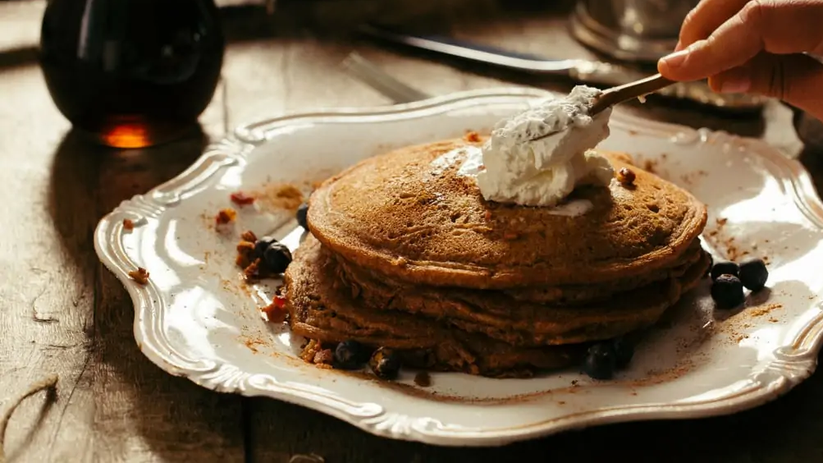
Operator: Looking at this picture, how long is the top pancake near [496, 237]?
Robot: About 136mm, I think.
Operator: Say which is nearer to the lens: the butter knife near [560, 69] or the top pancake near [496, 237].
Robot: I'd say the top pancake.
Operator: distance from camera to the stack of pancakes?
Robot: The camera is 577mm from the stack of pancakes.
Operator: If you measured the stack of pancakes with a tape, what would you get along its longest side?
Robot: Roughly 145mm.
